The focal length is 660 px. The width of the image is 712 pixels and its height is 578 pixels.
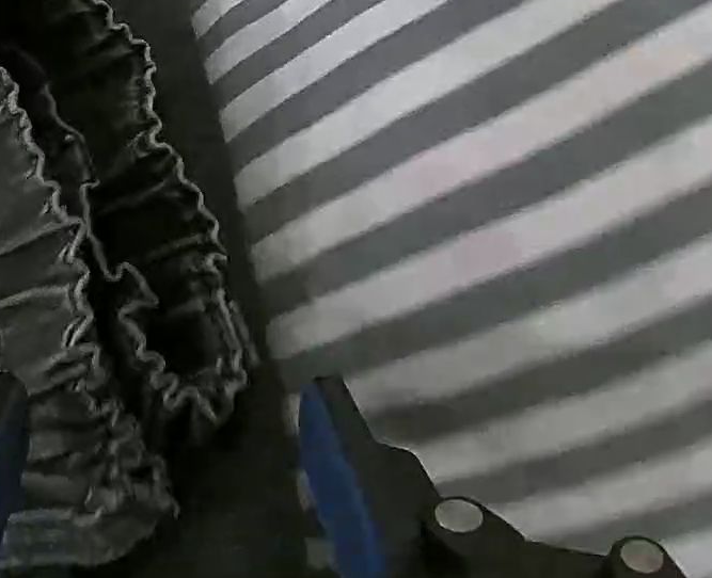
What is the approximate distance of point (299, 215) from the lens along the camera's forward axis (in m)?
0.139

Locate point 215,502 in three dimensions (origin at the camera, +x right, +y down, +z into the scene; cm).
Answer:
(-3.0, 4.9, 14.2)

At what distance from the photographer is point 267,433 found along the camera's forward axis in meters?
0.141

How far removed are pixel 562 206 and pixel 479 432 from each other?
41 millimetres

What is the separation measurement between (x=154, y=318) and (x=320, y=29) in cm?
7.5

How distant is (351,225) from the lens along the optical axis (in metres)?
0.133

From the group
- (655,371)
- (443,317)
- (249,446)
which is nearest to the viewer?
(655,371)

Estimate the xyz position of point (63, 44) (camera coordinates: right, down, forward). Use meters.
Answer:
(-0.072, -0.062, 0.147)

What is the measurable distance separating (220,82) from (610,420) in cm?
11.6

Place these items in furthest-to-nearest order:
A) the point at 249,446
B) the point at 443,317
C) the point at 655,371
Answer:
1. the point at 249,446
2. the point at 443,317
3. the point at 655,371

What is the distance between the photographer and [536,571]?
0.081m

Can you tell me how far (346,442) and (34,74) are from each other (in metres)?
0.119

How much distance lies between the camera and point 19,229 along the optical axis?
0.124 m

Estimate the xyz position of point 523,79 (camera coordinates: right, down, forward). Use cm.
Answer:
(3.3, -3.7, 11.6)

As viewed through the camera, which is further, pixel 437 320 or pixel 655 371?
pixel 437 320

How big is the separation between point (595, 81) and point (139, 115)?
0.106 m

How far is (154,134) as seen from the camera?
0.150 metres

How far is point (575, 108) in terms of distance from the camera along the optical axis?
0.111 m

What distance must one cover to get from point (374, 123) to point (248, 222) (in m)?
0.037

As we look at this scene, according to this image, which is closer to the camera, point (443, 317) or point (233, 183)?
point (443, 317)

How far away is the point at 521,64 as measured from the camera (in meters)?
0.116

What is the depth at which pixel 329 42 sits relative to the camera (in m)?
0.138
